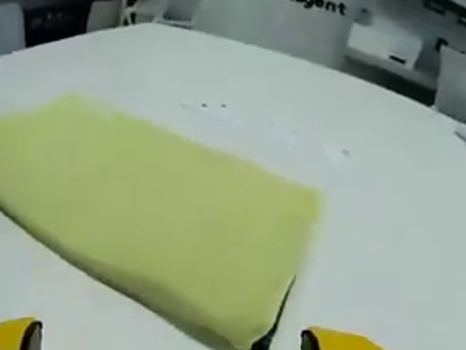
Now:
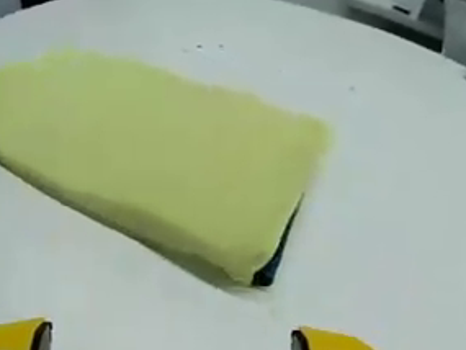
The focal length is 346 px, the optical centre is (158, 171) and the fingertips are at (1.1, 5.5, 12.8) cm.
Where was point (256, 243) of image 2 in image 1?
[254, 315]
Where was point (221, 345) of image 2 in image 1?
out of view
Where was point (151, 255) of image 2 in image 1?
[152, 319]
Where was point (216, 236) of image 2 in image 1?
[216, 305]
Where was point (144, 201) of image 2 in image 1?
[145, 266]
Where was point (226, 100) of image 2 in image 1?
[226, 166]
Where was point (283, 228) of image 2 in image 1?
[280, 301]
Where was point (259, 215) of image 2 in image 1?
[256, 285]
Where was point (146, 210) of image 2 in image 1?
[147, 276]
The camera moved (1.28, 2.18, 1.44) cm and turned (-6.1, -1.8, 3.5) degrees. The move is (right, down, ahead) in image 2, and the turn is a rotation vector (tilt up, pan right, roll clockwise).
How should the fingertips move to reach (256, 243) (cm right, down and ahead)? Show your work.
Same point in image 1: (254, 315)
Lens distortion: too large to triangulate
Depth ~ 18.0 cm
Right of the camera ~ 5.3 cm
Down from the camera ~ 3.9 cm
From the fingertips = (right, down, depth) - fingertips = (5.3, 3.9, 18.0) - (1.1, 5.5, 12.8) = (4.2, -1.6, 5.2) cm
Would closing now pinch that exact spot? no
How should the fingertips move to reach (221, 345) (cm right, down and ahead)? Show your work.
Same point in image 1: out of view, so can't triangulate
Depth ~ 15.8 cm
Right of the camera ~ 3.2 cm
Down from the camera ~ 8.9 cm
From the fingertips = (right, down, depth) - fingertips = (3.2, 8.9, 15.8) - (1.1, 5.5, 12.8) = (2.1, 3.4, 3.0) cm
Would closing now pinch that exact spot? no
